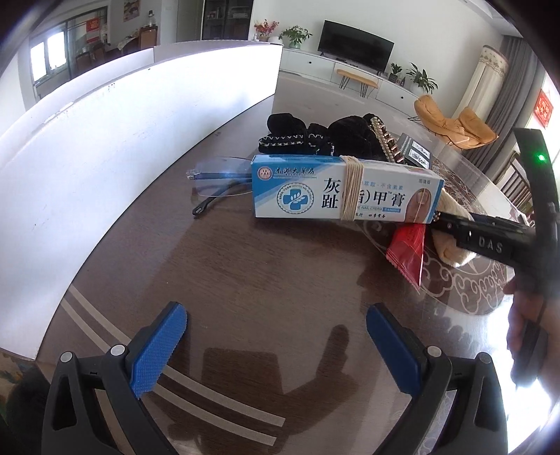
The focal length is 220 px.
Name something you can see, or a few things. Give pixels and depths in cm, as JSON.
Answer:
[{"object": "dark round table", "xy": [266, 287], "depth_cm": 13.3}, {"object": "red packet", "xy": [408, 252], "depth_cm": 13.3}, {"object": "white wall panel", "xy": [105, 147], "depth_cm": 10.0}]

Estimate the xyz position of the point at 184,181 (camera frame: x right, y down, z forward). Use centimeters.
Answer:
(-7.9, -5.4, 17.3)

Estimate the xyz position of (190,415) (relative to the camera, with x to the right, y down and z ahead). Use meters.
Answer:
(-0.045, 0.093, 0.083)

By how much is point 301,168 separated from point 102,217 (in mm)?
148

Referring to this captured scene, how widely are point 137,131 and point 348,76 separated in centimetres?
259.5

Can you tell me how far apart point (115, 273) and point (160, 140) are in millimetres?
113

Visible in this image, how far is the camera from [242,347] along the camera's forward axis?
0.361ft

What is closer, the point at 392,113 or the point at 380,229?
the point at 380,229

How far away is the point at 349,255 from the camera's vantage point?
15.5 centimetres

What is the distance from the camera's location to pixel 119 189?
0.130m

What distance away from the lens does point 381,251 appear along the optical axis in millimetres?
161

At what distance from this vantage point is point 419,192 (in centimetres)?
13.2

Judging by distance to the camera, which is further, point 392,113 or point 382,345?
point 392,113

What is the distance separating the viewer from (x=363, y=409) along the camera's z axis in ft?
0.310

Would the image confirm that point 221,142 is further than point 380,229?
Yes

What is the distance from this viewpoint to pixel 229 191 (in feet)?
0.567

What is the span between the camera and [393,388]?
102 mm

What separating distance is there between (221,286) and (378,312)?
0.302 ft
